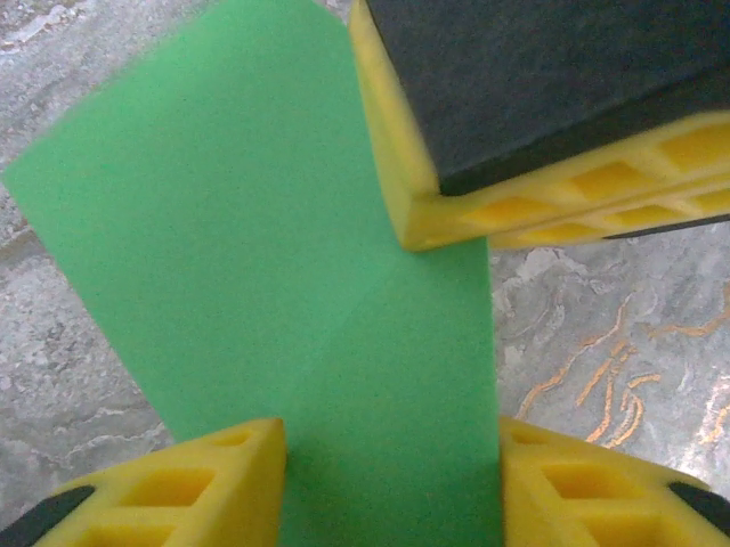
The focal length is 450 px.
nearer to lens (the surface at (147, 107) / the surface at (301, 381)): The surface at (301, 381)
the surface at (313, 432)/the surface at (673, 351) farther from lens: The surface at (673, 351)
estimated depth of the surface at (437, 221): 6.5 cm
closer to viewer the surface at (400, 251) vs the surface at (264, 79): The surface at (400, 251)
the surface at (147, 107) to the surface at (313, 432) dist: 10.0 cm
